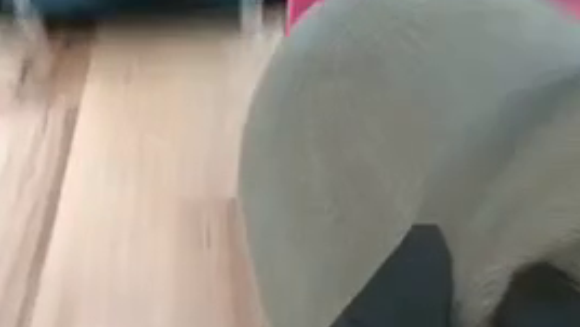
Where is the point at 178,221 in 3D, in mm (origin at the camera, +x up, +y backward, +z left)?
(-22, -279, 41)

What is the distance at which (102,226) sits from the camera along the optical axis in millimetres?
279

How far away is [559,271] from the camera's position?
0.299 feet

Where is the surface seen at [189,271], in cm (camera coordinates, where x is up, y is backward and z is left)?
(-3.9, -26.2, 3.5)

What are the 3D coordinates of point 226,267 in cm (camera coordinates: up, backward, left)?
(-3.7, -26.3, 2.2)

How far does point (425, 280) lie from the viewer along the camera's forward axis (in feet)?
0.274

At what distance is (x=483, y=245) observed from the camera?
0.302 ft

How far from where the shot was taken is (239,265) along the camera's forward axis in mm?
263

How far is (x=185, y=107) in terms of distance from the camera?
1.068 feet

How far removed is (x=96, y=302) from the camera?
10.06 inches

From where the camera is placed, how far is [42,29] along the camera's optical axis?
0.367 metres

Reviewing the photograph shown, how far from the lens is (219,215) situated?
0.279m
